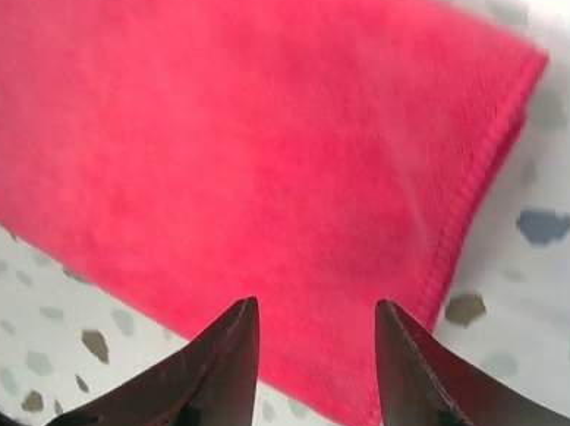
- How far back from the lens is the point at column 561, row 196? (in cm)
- Approximately 18.7 centimeters.
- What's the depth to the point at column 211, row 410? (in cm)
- Estimated at 8.7 centimeters.
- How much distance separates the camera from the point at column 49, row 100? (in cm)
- Close to 25.3 centimeters.
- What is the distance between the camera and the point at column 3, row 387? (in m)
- It's about 0.335 meters away.
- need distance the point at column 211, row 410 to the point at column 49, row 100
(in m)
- The distance is about 0.204 meters.
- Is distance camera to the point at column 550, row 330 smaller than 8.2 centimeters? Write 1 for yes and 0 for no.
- 0
